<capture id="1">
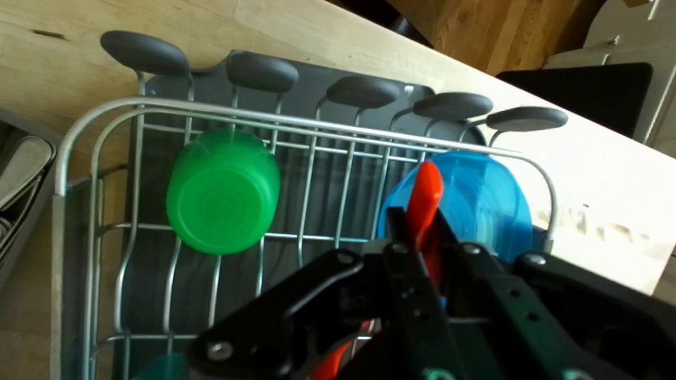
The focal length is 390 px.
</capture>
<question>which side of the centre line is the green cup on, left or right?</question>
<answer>left</answer>
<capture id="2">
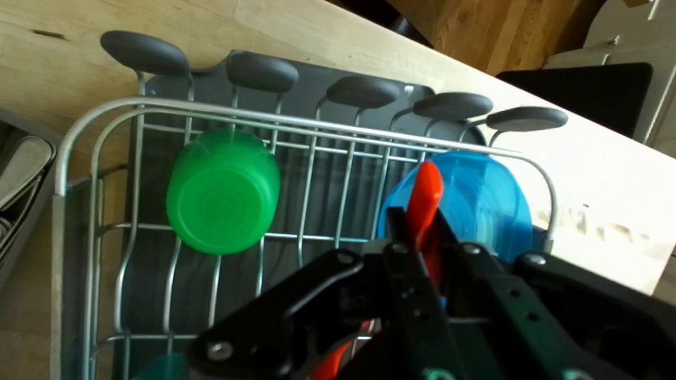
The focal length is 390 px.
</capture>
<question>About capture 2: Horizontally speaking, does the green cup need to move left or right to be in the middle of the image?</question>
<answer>right</answer>
